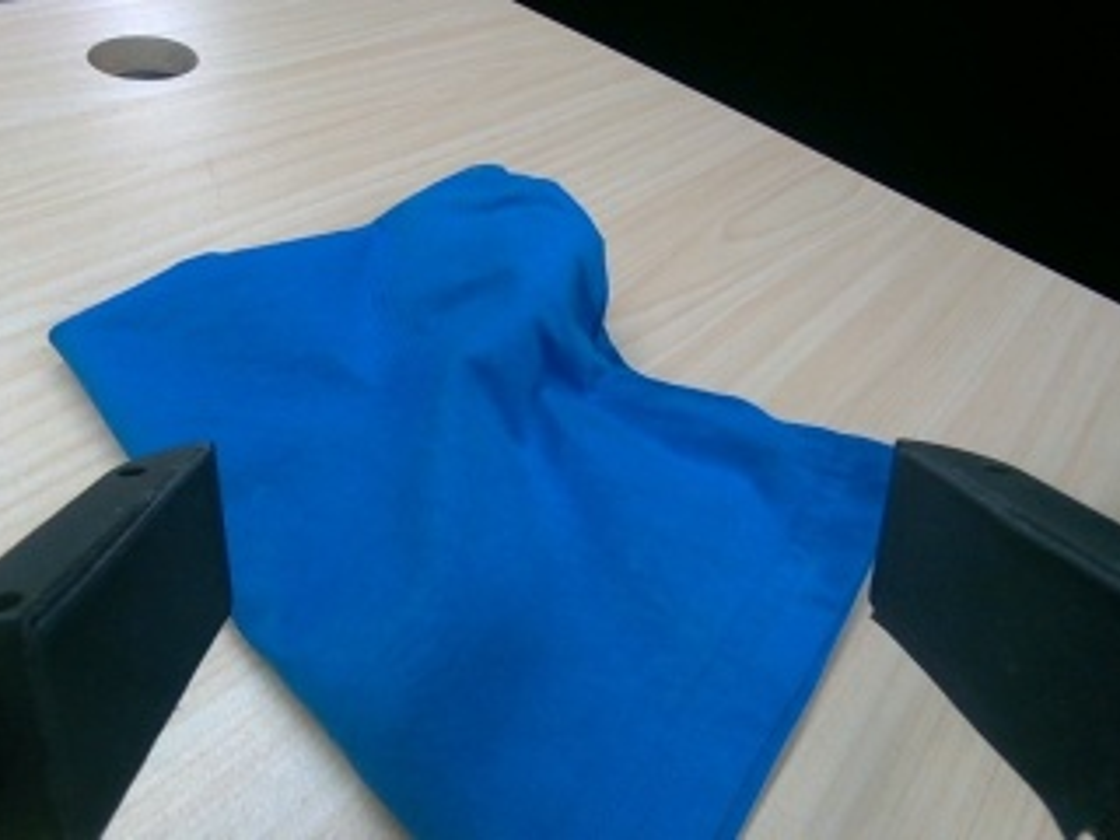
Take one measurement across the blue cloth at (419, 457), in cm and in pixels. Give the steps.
Physical size ~ 20.2 cm
Endpoints: (176, 266), (783, 745)
Apparent size = sqrt((783 - 176)**2 + (745 - 266)**2) = 773 px
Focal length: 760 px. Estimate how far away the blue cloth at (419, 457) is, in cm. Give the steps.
Depth = focal length * physical size / apparent size = 760 * 20.2 / 773 = 19.9 cm
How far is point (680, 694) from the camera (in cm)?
16.6
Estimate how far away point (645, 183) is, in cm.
36.0
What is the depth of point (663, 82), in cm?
44.7
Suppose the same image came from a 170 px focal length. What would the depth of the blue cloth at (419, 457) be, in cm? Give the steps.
Depth = focal length * physical size / apparent size = 170 * 20.2 / 773 = 4.4 cm
